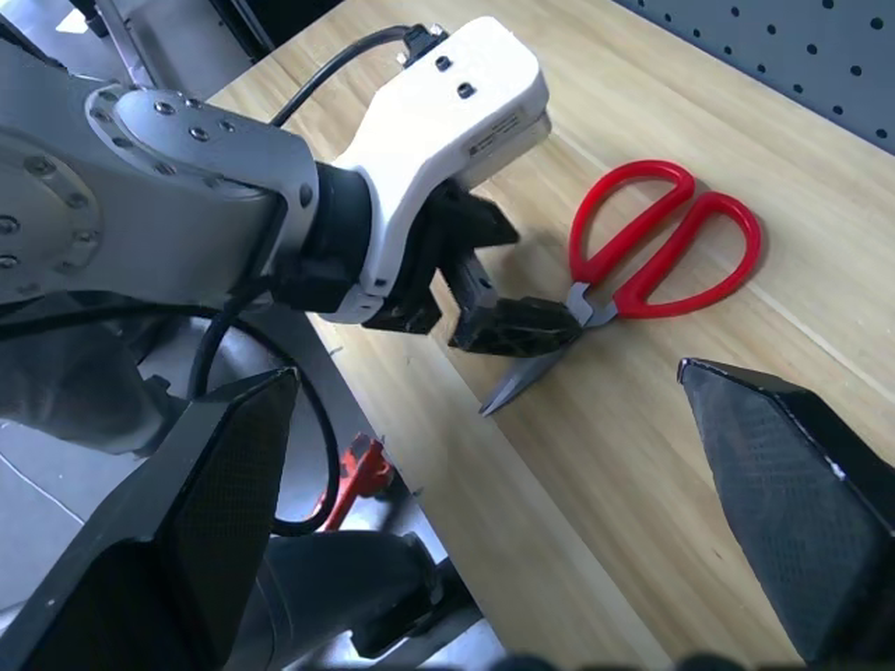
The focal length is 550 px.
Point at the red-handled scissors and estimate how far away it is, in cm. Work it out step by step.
Position in the image: (629, 304)
Endpoints: (569, 251), (758, 223)
Size in pixels = sqrt((758 - 569)**2 + (251 - 223)**2) = 191 px
True size ~ 9.2 cm
Distance from the camera = focal length * true size / size in pixels = 550 * 9.2 / 191 = 26.5 cm
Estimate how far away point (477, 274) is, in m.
0.226
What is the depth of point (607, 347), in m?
0.272
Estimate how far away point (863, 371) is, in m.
0.231
